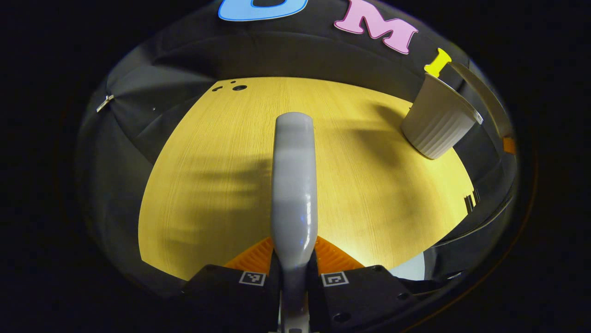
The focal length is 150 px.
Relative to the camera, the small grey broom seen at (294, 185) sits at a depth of 4.5 in.
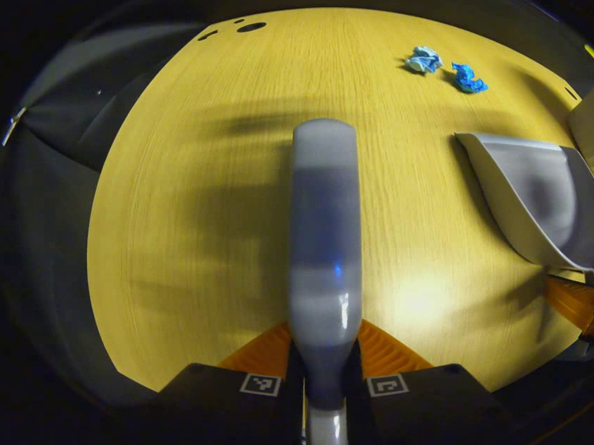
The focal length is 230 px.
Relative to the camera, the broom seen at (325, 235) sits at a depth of 4.3 in.
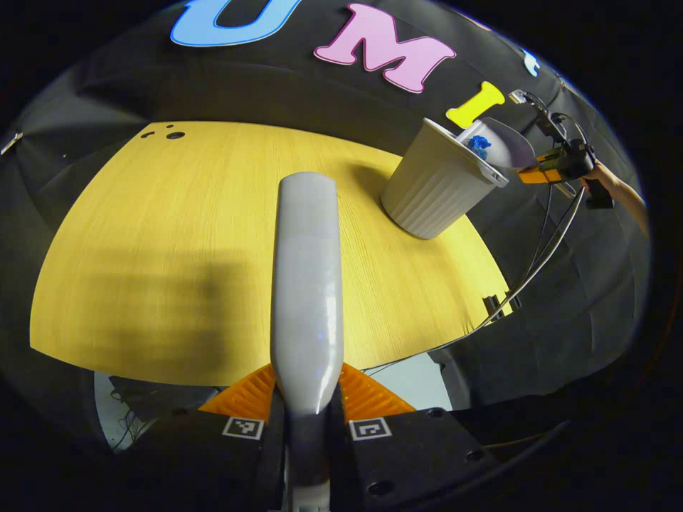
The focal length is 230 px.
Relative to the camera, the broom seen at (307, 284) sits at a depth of 4.4 in.
